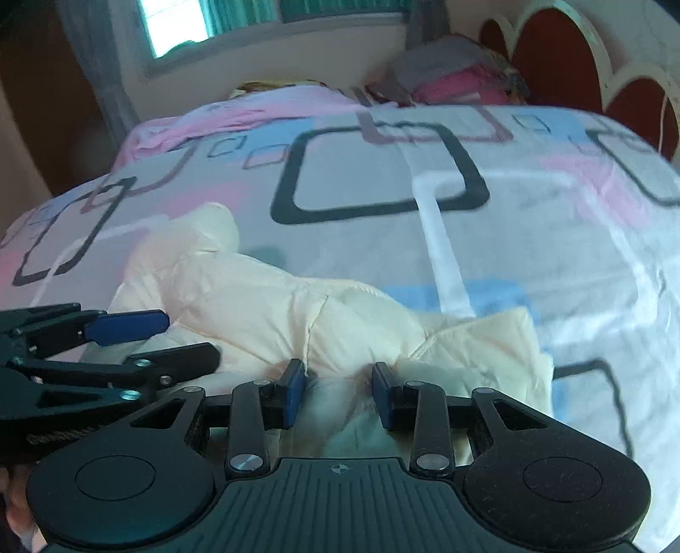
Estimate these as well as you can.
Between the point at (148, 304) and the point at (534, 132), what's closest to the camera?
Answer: The point at (148, 304).
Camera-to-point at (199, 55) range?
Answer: 129.1 cm.
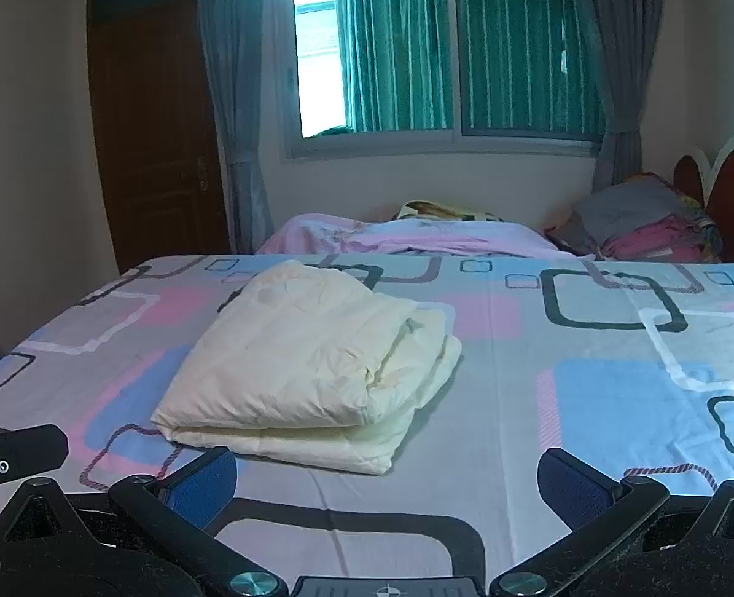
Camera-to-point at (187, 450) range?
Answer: 41.9 cm.
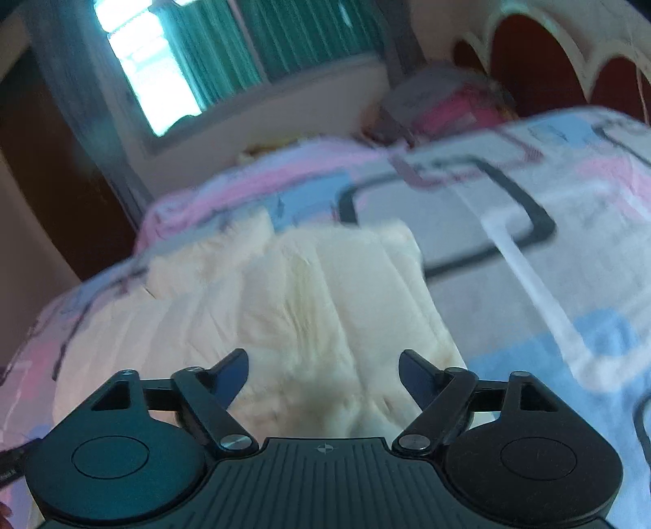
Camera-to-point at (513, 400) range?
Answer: 6.7 cm.
